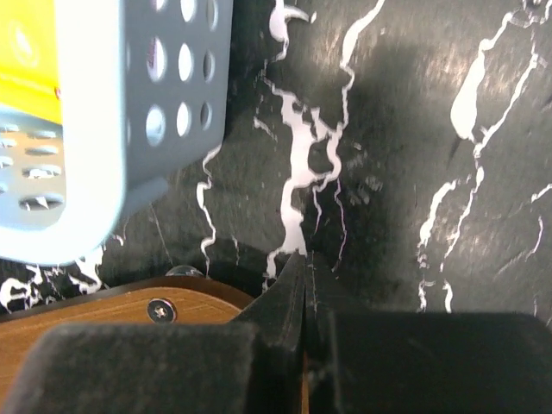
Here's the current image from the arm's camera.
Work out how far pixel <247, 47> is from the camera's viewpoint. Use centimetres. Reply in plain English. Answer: It's about 13.4 centimetres away.
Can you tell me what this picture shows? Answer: A pale perforated plastic basket with something yellow in it sits on a dark surface with white marble-like veins, next to a curved wooden piece with a screw, with dark gripper fingers at the bottom.
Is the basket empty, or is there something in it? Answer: Something yellow is in it
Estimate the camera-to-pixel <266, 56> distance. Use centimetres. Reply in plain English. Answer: Roughly 13.3 centimetres.
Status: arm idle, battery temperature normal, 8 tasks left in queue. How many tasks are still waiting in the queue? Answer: There are 8 tasks left in the queue.
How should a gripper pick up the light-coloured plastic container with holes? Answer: Pinch its rim gently
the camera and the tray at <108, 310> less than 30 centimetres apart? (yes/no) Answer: yes
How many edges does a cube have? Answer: A cube has 12 edges.
